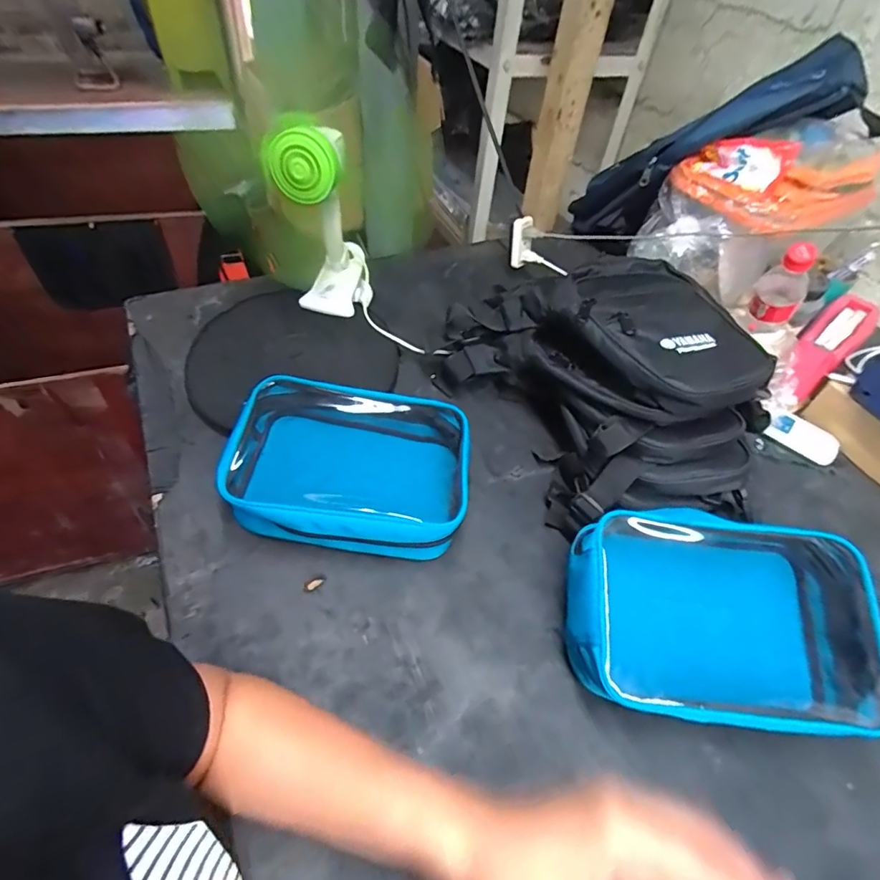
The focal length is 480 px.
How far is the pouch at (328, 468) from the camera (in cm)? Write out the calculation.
Edge pixels: (219, 459), (468, 499)
Actual size ≈ 27.9 cm
Size in the image = sqrt((468 - 219)^2 + (499 - 459)^2) = 252 px
Depth = focal length * actual size / size in the image = 480 * 27.9 / 252 = 53.1 cm
